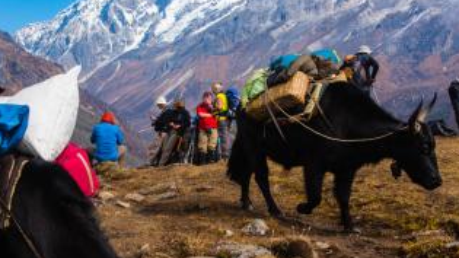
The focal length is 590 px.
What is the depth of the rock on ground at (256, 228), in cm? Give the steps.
Edge pixels: (243, 226), (269, 229)
Physical size ≈ 36.2 cm
Size in pixels = √((269 − 243)² + (229 − 226)²) = 26 px
Distance = focal length × physical size / size in pixels = 590 × 36.2 / 26 = 821.5 cm
